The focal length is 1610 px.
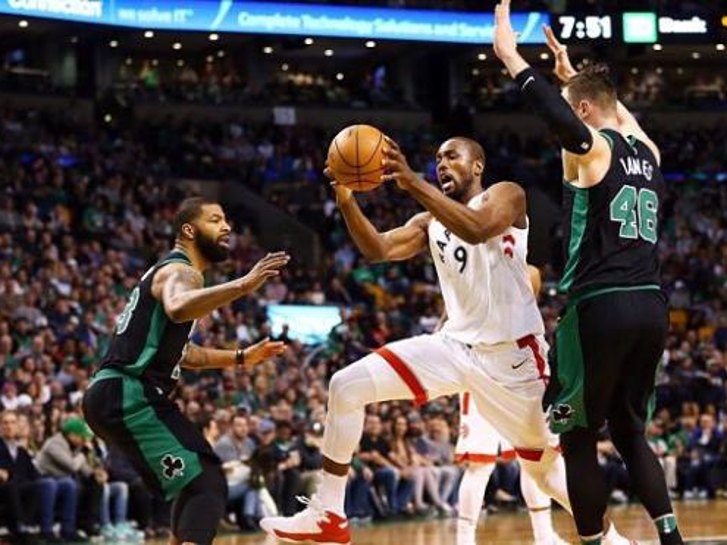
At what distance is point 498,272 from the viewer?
9287 mm

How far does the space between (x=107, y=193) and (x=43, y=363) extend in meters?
9.42

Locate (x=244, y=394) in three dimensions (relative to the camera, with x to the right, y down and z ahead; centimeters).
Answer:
(-152, 156, 2055)

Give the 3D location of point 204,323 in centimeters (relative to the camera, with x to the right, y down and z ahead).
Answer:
(-223, 72, 2266)

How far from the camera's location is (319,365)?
23.1 metres

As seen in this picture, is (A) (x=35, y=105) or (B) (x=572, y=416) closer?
(B) (x=572, y=416)

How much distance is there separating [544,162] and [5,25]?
12490 millimetres

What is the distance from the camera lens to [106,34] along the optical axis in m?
35.7

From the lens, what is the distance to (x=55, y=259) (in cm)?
2303

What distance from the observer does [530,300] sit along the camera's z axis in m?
9.35

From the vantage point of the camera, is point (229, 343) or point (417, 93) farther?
point (417, 93)

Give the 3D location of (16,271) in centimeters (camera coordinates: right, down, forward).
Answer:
(-482, -2, 2241)

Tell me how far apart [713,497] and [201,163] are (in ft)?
47.6

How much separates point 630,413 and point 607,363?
32 centimetres

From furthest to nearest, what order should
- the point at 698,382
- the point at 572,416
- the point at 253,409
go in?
1. the point at 698,382
2. the point at 253,409
3. the point at 572,416

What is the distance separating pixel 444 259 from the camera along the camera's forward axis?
9.42m

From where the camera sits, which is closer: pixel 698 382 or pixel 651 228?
pixel 651 228

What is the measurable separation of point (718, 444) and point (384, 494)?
659 centimetres

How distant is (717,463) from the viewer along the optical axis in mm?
22904

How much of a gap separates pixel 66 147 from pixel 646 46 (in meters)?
13.6

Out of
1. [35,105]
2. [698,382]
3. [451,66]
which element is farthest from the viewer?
[451,66]

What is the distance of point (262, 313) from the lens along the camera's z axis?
994 inches

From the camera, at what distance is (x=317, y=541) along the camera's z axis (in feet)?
29.2
